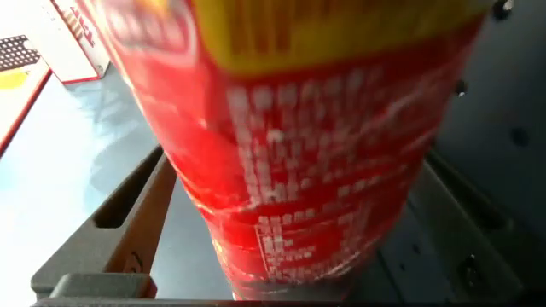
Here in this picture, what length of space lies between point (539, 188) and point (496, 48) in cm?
4.0

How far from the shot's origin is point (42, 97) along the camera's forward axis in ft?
1.040

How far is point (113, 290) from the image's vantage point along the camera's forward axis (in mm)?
60

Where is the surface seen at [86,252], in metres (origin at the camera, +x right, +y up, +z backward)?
(-0.045, -0.025, -0.068)

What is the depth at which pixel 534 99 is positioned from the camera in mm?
71

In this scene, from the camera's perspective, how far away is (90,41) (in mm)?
314

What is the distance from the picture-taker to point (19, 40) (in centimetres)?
59.7

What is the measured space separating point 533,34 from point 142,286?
0.110 m

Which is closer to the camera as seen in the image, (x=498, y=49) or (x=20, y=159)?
(x=498, y=49)

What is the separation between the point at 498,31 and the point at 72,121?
1.119 feet

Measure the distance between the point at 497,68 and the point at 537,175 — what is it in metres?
0.031

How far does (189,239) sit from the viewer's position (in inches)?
7.80

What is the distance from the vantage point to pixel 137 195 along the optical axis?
0.091 meters

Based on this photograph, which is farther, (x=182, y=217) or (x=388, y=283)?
(x=182, y=217)

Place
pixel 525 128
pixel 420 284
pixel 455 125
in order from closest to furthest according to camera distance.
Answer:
pixel 525 128, pixel 455 125, pixel 420 284

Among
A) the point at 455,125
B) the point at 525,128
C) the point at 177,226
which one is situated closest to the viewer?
the point at 525,128

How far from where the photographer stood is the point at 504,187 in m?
0.084

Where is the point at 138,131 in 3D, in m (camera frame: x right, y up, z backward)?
(-0.130, 0.021, -0.275)

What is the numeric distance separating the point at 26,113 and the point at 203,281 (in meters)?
0.280

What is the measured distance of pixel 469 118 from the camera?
9.1 cm

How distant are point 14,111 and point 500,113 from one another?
15.85 inches

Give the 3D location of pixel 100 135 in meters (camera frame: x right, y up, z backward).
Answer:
(-0.167, 0.017, -0.273)

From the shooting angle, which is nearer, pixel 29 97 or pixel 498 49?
pixel 498 49
